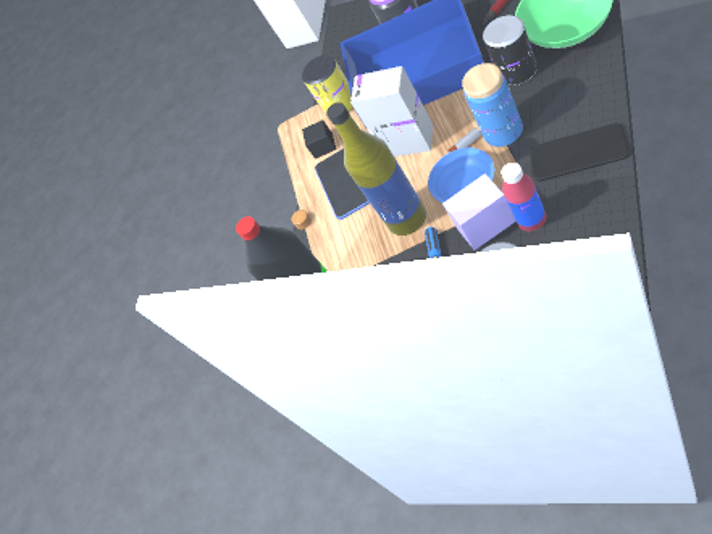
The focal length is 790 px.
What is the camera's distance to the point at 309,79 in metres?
1.523

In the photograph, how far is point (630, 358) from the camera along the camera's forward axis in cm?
105.7

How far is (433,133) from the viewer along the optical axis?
1474mm

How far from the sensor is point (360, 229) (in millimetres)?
1430

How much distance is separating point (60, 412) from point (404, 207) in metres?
1.668

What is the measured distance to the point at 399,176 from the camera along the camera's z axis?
1282mm

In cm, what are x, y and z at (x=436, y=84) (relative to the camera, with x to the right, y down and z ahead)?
(15.3, -34.5, 148.1)

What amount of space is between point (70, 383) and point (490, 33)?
6.012ft

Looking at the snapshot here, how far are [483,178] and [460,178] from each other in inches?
4.66

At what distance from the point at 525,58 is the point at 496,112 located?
0.160 metres

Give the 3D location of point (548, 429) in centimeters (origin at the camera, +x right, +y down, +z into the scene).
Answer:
(32.6, 27.6, 133.8)

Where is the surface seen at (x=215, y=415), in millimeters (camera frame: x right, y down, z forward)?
(-402, 425, 2264)

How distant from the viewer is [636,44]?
90.60 inches

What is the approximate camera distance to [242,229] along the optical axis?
110.9cm

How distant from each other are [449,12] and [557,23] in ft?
0.743

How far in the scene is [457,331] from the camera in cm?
103.5

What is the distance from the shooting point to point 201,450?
7.296ft

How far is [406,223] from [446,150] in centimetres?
18.1
